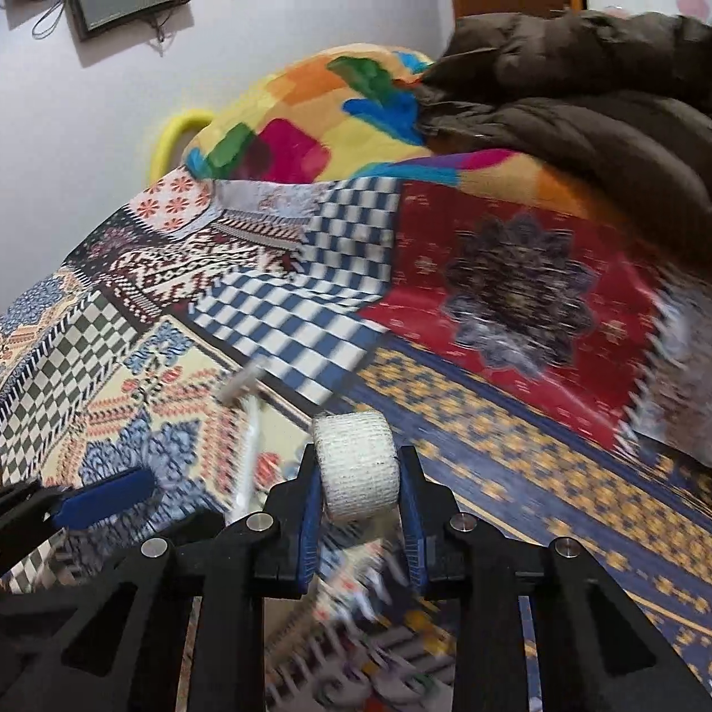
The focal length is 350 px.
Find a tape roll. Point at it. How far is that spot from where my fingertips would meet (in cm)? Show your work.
Where the fingertips would meet: pixel (358, 467), depth ≈ 12.9 cm
Tape roll: pixel (354, 445), depth ≈ 10.3 cm
Forward = object depth − fingertip depth = 10.3 − 12.9 = -2.6 cm
Right of the fingertips ≈ -0.1 cm
Down from the fingertips ≈ -1.4 cm
Total distance = √(forward² + right² + down²) = √((-2.6)² + (-0.1)² + (-1.4)²) = 3.0 cm
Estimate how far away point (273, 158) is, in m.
0.385
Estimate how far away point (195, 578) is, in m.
0.061
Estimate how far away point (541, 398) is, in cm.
19.9
